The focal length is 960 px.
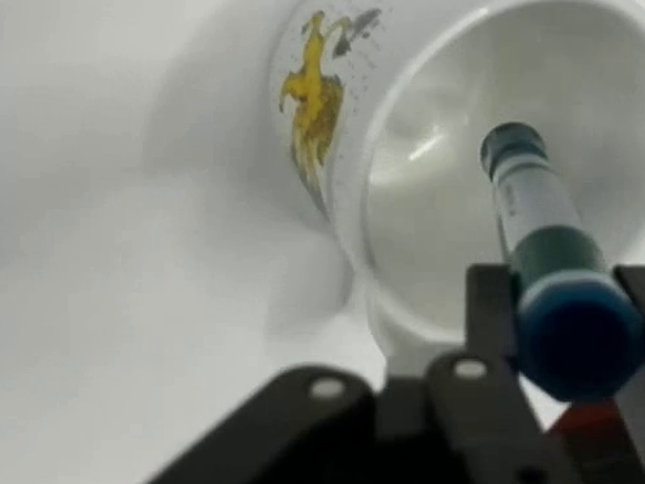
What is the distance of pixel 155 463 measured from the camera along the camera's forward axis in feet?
1.100

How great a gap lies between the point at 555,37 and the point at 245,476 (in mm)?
167

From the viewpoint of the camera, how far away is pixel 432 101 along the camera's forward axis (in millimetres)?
302

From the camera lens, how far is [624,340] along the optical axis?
0.147m

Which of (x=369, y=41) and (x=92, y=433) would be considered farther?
(x=92, y=433)

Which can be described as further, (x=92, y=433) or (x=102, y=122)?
(x=92, y=433)

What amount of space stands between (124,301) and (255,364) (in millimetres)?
54

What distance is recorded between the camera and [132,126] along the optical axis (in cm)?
28.1

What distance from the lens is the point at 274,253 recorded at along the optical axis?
0.318m

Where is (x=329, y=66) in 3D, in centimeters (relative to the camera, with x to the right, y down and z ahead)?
(0.2, -4.3, 23.2)

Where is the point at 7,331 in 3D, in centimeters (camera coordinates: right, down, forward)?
(-9.3, 2.7, 29.3)

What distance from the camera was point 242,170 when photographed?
301 millimetres

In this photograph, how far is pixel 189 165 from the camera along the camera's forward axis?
0.962ft

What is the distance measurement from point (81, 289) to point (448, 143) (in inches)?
4.84

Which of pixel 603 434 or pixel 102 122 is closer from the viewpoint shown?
pixel 102 122

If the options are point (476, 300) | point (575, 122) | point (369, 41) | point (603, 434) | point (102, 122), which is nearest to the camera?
point (476, 300)

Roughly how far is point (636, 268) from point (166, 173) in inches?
6.53

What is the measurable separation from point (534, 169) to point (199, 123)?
0.117 m

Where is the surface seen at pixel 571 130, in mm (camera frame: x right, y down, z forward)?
(68, -30, 257)

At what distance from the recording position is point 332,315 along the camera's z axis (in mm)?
339

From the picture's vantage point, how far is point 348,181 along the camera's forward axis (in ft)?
0.661

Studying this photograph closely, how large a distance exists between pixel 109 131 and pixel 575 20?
135mm

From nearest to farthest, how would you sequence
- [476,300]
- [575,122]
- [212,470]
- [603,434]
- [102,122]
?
[212,470] < [476,300] < [575,122] < [102,122] < [603,434]
